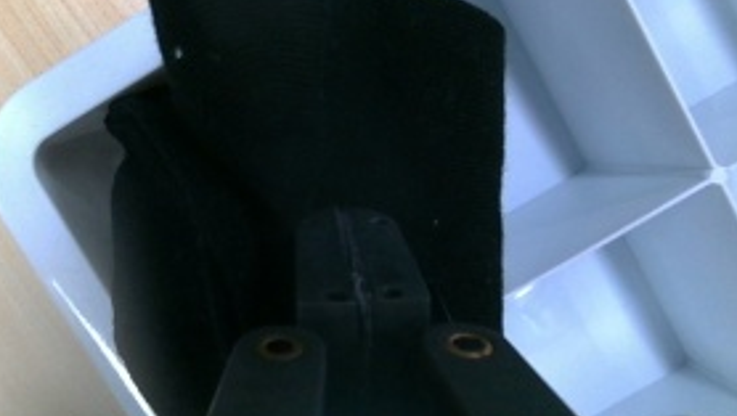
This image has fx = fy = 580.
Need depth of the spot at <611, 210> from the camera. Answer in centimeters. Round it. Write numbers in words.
Fifteen centimetres.

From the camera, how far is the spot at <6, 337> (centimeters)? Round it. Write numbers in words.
Seventeen centimetres.

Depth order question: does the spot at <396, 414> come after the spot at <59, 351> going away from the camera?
No.

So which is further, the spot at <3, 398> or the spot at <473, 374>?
The spot at <3, 398>.

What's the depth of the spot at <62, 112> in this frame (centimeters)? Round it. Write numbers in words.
Nine centimetres.

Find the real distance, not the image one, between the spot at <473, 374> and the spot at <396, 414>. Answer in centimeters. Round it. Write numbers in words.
Two centimetres.

